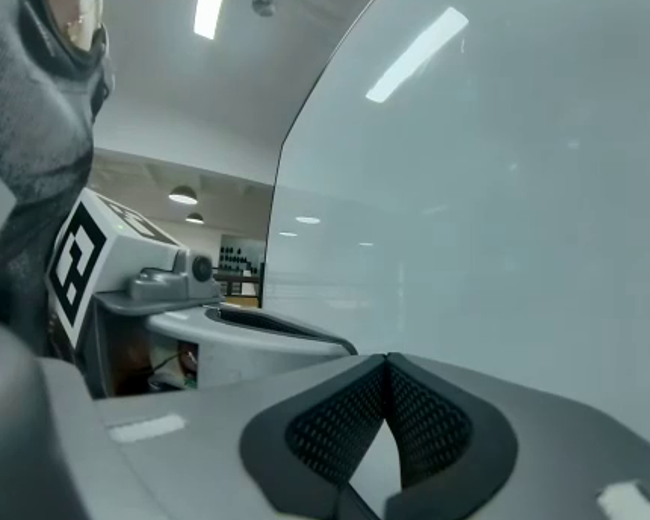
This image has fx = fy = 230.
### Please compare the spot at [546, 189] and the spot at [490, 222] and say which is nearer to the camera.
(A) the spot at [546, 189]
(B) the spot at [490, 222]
(A) the spot at [546, 189]

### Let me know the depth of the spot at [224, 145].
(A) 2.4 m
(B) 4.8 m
(A) 2.4 m

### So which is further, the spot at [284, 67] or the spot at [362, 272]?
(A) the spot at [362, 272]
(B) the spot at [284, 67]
(B) the spot at [284, 67]

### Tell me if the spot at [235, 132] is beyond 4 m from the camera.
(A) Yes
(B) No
(B) No

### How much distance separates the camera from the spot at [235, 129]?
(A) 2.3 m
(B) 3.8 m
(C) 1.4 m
(A) 2.3 m

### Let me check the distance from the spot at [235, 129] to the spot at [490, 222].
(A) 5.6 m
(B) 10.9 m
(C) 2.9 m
(C) 2.9 m

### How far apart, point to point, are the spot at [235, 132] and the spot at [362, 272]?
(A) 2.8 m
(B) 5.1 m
(A) 2.8 m

